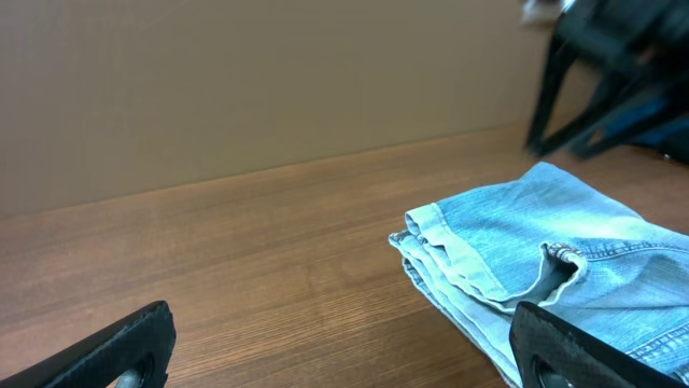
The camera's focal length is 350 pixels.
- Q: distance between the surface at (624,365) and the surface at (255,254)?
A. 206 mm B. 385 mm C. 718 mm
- B. 385 mm
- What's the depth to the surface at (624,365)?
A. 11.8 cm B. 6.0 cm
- B. 6.0 cm
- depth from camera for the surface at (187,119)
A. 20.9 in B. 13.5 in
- A. 20.9 in
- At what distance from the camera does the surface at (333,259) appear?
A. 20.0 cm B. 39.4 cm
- B. 39.4 cm
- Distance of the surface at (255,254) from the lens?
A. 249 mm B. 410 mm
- B. 410 mm
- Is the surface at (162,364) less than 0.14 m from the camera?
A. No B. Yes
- B. Yes
